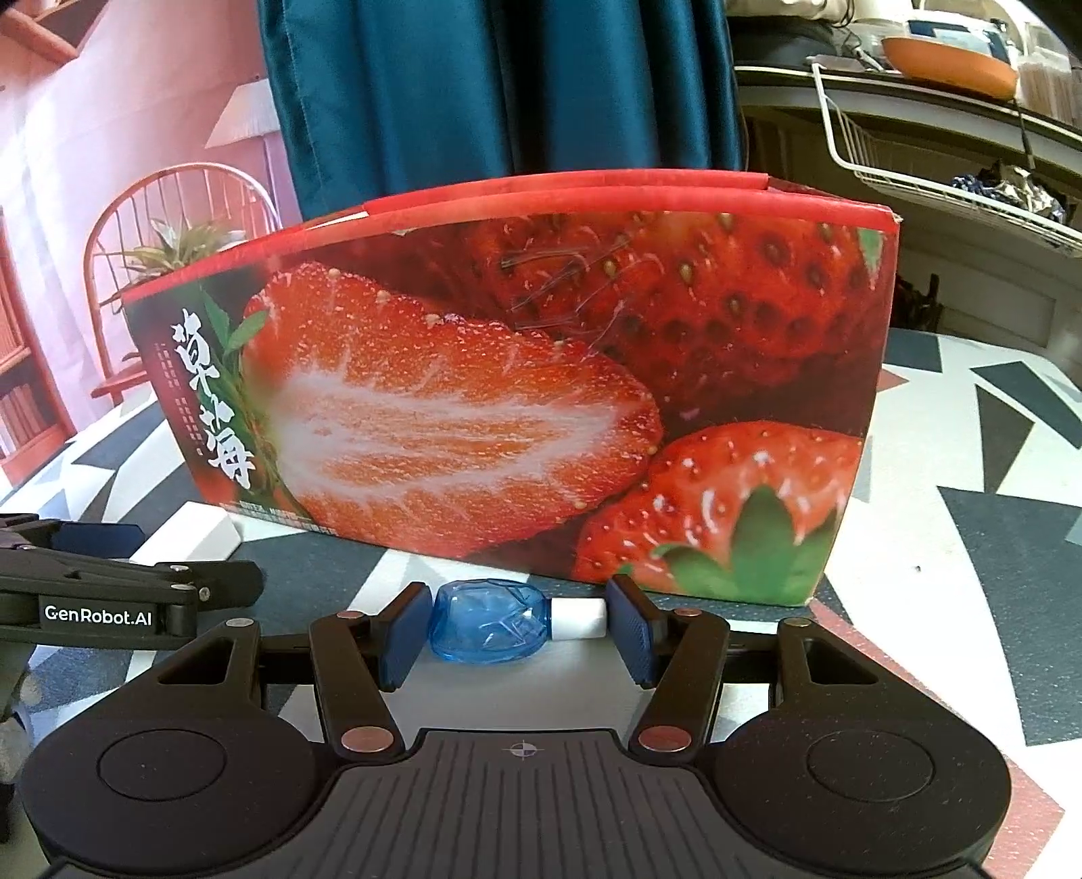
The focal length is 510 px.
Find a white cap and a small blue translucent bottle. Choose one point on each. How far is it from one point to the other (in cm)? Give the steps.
White cap: pixel (576, 618), depth ≈ 14.1 cm
Small blue translucent bottle: pixel (482, 621), depth ≈ 13.4 cm
Gap in the image plane ≈ 2.7 cm
Depth gap = 14.1 - 13.4 = 0.7 cm
Total distance = √(gap in the image plane² + depth gap²) = √(2.7² + 0.7²) = 2.8 cm
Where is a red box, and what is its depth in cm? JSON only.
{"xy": [587, 376], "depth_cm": 12.9}
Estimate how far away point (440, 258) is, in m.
0.122
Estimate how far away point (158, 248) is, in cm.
67.9
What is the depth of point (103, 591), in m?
0.109
